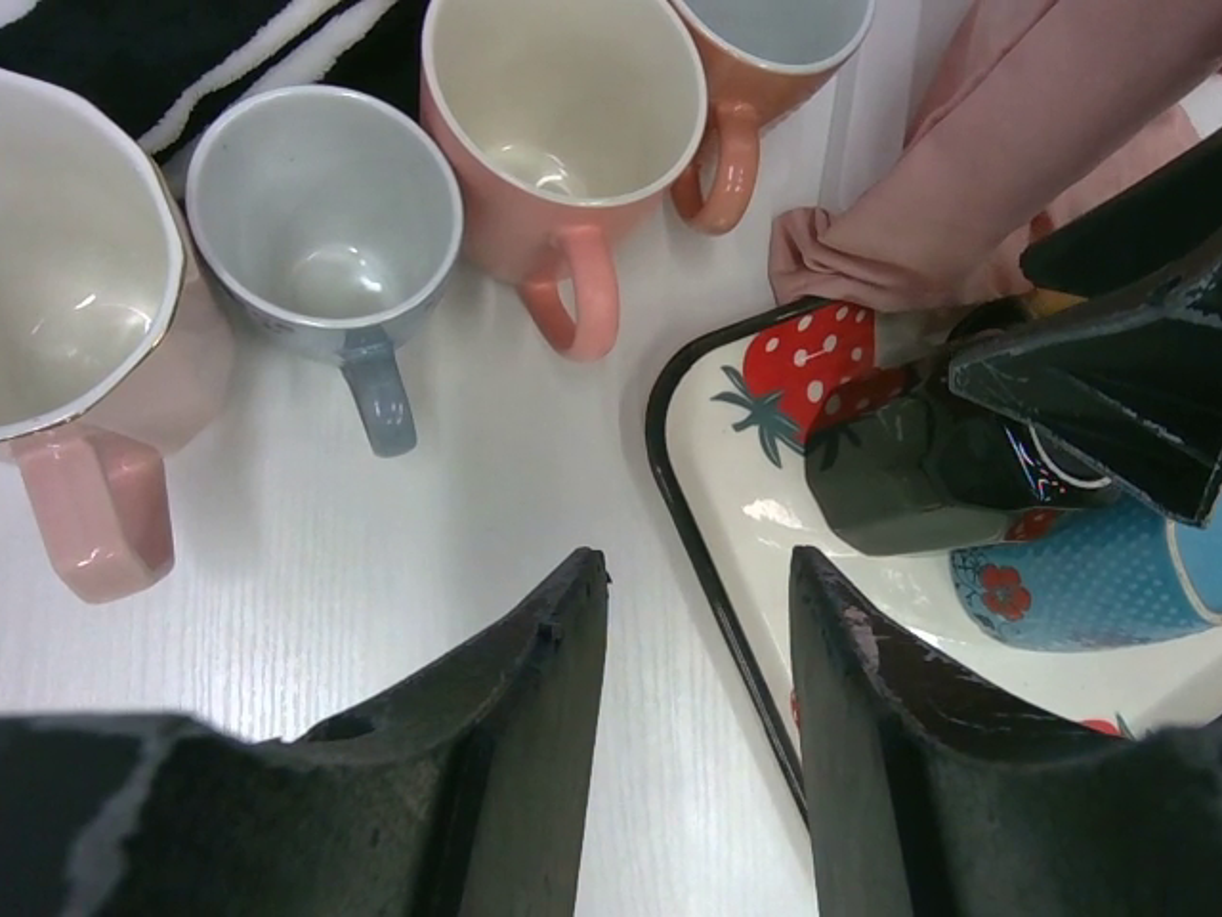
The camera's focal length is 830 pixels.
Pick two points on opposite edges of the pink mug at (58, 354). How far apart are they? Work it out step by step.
Real size ≈ 10.6 cm
Edge pixels: (58, 88), (58, 574)
Size in pixels = 574 - 88 = 486 px
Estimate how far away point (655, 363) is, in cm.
33.9
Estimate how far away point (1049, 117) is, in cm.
24.1
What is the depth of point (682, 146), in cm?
24.8
